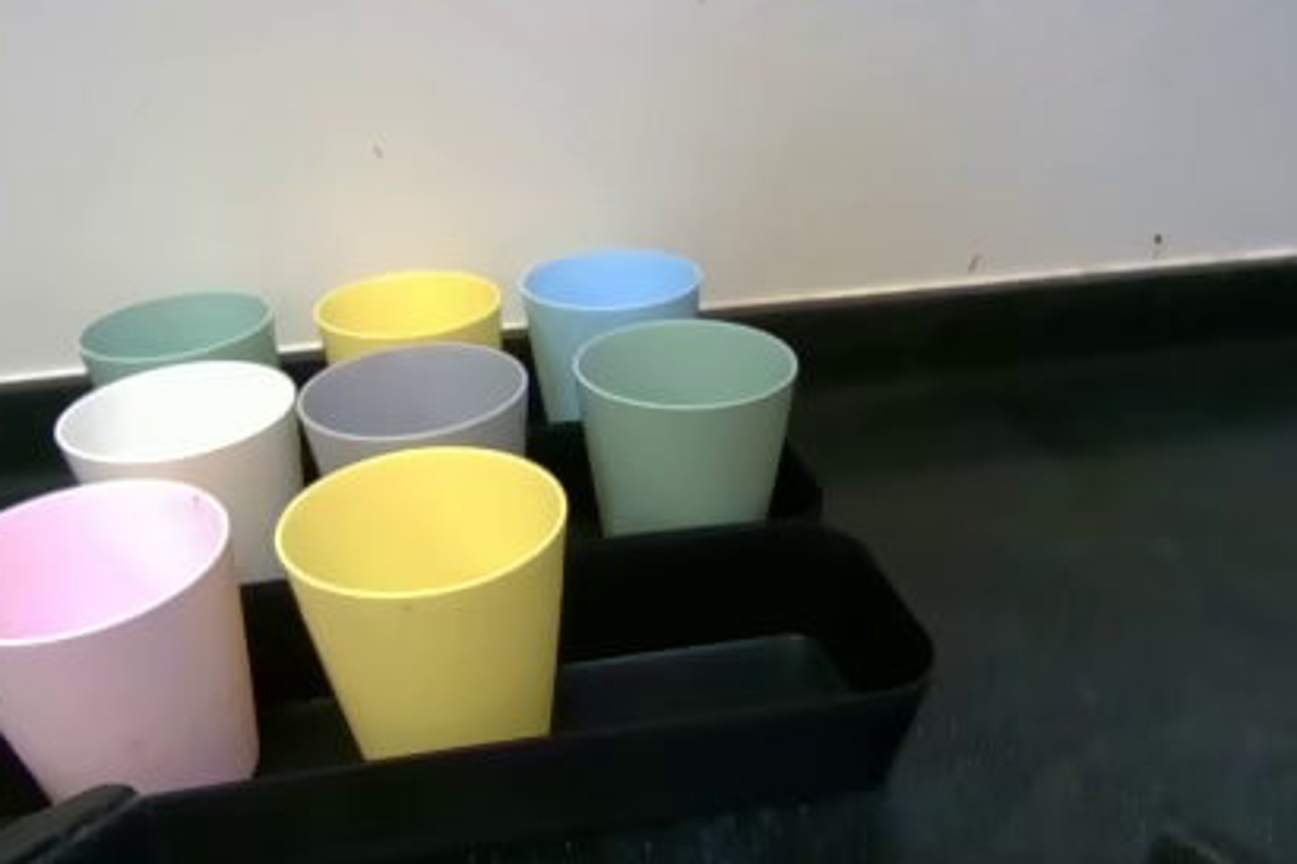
To get to the yellow cup at column 419, row 536, must the black tray at column 744, row 644 move right or left in the picture?
left
Taking the yellow cup at column 419, row 536 as the reference point, is the pink cup at column 77, row 599 to the right or to the left in the picture?
left
To get the white cup at column 188, row 422 to the black tray at column 744, row 644, which way does it have to go in the frame: down or up?
down
Which way, left or right, should the white cup at column 188, row 422 be dragged across the image to reach the black tray at column 744, row 644?
right
Can you confirm whether the yellow cup at column 419, row 536 is wider than 4 centimetres?
yes
